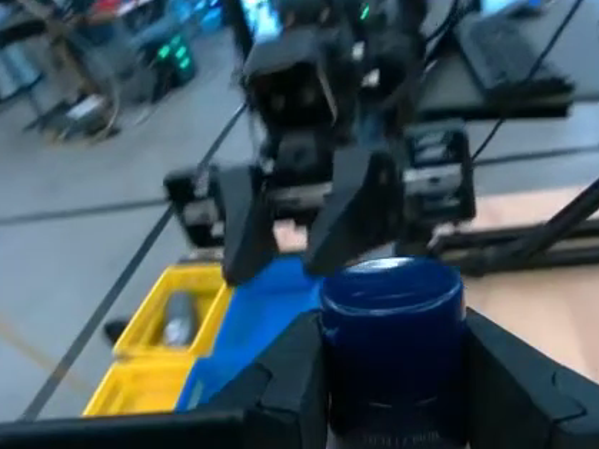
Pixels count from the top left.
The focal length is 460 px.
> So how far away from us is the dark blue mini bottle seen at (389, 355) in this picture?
0.081 metres
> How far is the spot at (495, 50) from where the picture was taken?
0.912 metres
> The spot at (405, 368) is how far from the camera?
0.081 metres
